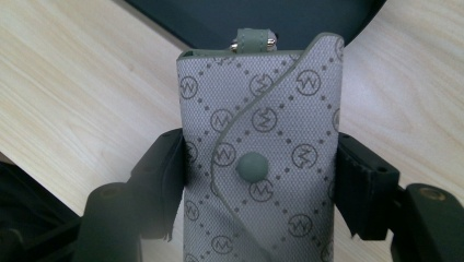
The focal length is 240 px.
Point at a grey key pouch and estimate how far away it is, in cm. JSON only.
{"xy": [257, 164], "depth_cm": 7.7}
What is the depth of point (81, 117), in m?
0.214
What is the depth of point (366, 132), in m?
0.174
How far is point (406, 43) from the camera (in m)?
0.161
